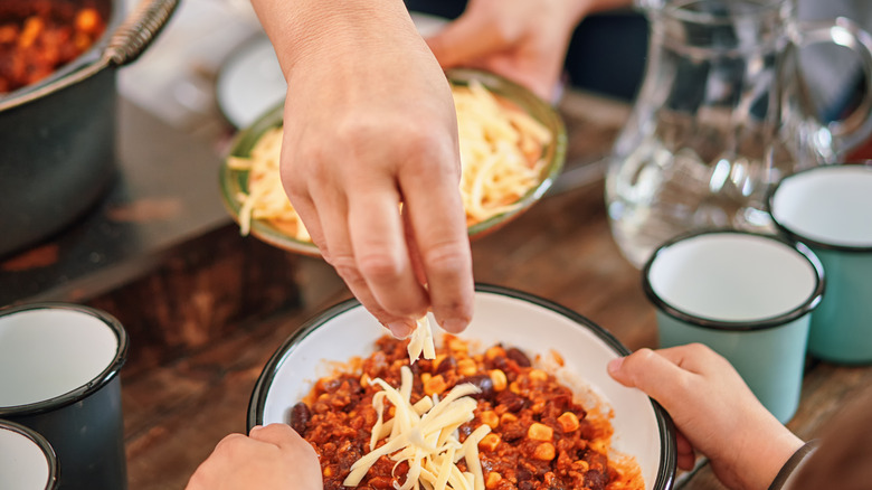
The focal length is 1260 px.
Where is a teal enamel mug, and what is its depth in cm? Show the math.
Position in the image: (739, 304)
Endpoints: (667, 242), (804, 363)
Span in the image = √((804 - 667)² + (363 - 242)²) = 183 px
True span ≈ 8.7 cm
Distance from the camera = focal length × true span / span in the image = 1260 × 8.7 / 183 = 59.9 cm
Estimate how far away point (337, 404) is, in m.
0.550
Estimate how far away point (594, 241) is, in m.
0.728
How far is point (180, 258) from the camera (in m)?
0.684
